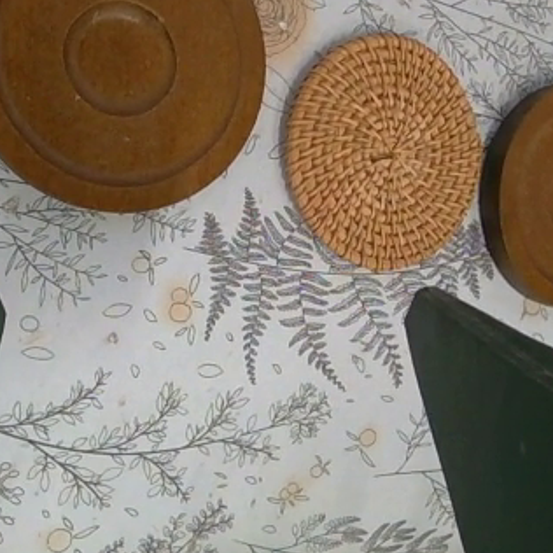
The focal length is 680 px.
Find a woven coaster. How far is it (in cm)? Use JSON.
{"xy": [384, 137], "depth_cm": 28.5}
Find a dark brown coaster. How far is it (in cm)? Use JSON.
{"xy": [112, 55], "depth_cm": 23.9}
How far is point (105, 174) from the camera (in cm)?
23.7
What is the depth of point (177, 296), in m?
0.259
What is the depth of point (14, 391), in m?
0.238
